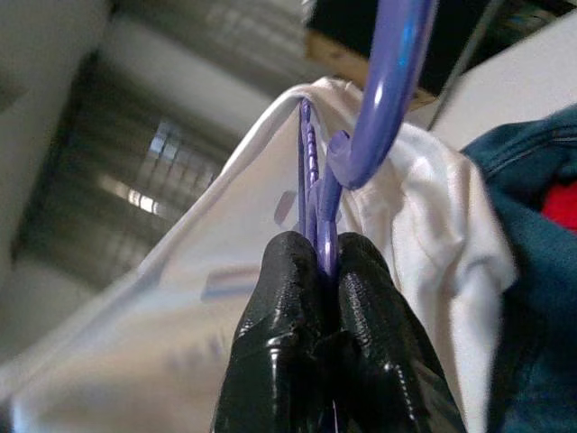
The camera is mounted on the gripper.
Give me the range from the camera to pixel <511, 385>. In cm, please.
16.4 centimetres.
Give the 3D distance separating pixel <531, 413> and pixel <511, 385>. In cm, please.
1.2 centimetres.
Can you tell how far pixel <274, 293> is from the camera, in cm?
6.7 centimetres.
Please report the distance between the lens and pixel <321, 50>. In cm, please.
94.7 centimetres.
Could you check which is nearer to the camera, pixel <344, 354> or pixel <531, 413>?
Pixel <344, 354>.
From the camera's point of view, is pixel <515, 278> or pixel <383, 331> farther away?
Pixel <515, 278>.
